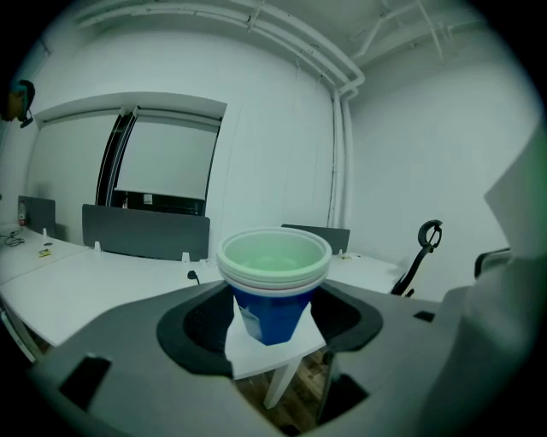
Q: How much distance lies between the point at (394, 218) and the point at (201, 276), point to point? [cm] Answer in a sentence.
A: The Euclidean distance from the point at (394, 218) to the point at (201, 276) measures 149.6 cm.
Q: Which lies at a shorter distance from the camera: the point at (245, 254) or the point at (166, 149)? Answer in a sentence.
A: Between the point at (245, 254) and the point at (166, 149), the lens is nearest to the point at (245, 254).
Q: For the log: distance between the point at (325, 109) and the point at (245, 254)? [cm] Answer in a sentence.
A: In the real scene, the point at (325, 109) and the point at (245, 254) are separated by 169.7 cm, point to point.
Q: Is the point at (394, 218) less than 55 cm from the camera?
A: Nope.
